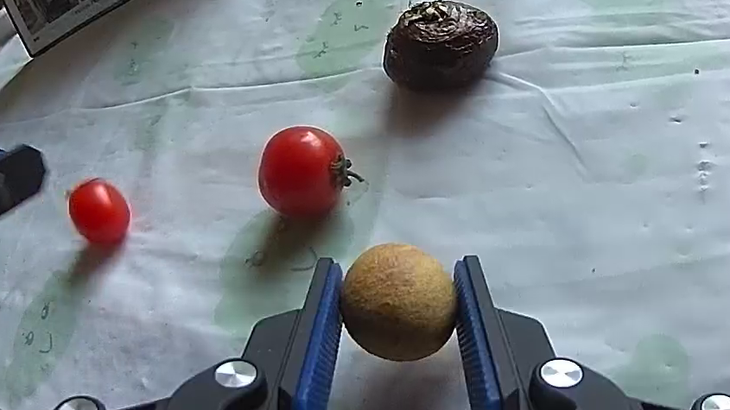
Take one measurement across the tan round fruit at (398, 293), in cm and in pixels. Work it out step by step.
Real span ≈ 2.6 cm
Opposite edges: (398, 243), (398, 361)
Span in pixels = 361 - 243 = 118 px
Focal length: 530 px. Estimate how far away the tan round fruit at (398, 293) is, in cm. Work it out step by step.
Distance from the camera = focal length · real span / span in pixels = 530 · 2.6 / 118 = 11.7 cm
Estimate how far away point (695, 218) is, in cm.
12.3
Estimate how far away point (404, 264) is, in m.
0.113
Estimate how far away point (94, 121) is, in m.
0.271
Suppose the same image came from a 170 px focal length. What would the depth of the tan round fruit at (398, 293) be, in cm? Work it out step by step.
Distance from the camera = focal length · real span / span in pixels = 170 · 2.6 / 118 = 3.7 cm
